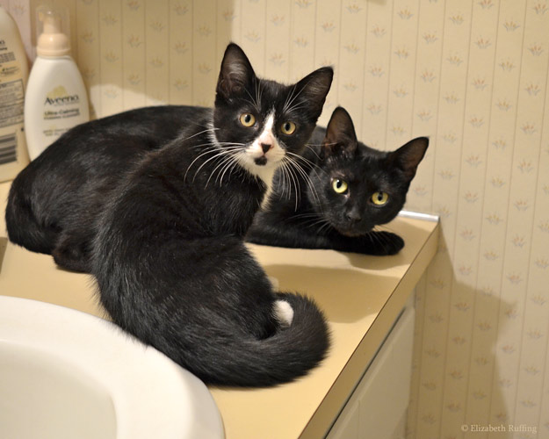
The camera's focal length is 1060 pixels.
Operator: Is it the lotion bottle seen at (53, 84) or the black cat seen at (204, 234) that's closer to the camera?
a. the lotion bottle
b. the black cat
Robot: b.
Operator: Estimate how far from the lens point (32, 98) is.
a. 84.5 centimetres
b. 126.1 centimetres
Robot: b.
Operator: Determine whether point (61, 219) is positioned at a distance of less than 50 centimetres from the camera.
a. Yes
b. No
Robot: b.
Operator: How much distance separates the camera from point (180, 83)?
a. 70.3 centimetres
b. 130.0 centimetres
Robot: b.
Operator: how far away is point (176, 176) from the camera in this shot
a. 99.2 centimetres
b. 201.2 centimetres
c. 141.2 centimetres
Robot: a.
